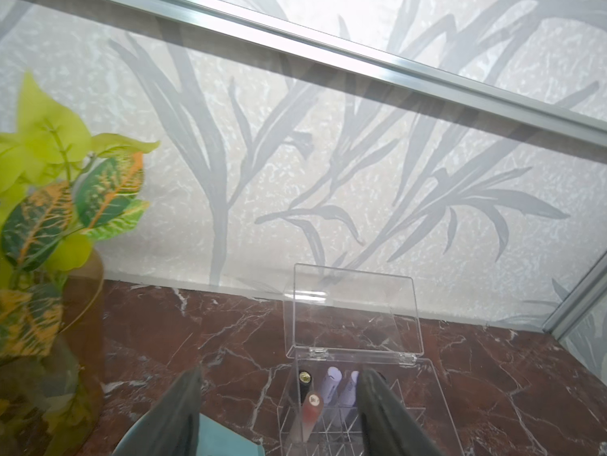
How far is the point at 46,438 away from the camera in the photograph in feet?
0.718

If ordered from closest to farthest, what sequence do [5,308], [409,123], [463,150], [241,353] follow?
1. [5,308]
2. [241,353]
3. [409,123]
4. [463,150]

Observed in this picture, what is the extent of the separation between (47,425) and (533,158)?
0.754 meters

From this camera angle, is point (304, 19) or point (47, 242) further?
point (304, 19)

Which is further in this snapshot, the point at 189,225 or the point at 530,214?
the point at 530,214

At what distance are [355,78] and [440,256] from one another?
1.239 feet

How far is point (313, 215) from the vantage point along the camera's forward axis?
49.5 cm

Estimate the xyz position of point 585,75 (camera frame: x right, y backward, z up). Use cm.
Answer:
(43.0, -46.6, 22.0)

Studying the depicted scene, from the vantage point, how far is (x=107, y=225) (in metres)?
0.188

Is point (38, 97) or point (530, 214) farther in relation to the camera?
point (530, 214)

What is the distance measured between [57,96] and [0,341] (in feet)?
1.131

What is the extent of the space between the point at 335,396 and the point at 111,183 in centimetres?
31.1

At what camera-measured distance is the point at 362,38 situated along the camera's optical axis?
1.259 feet

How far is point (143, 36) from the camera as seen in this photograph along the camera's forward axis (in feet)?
1.089

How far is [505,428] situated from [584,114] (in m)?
0.481

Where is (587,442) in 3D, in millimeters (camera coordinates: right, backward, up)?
(426, -453, -303)

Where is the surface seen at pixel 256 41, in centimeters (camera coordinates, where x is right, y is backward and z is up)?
(-5.9, -32.9, 21.3)

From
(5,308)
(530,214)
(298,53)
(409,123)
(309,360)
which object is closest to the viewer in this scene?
(5,308)

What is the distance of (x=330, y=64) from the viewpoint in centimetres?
35.9

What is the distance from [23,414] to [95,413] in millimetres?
66

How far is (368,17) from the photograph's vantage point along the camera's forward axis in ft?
1.230

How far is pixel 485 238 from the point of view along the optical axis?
0.589 metres

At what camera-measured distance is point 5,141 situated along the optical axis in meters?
0.215
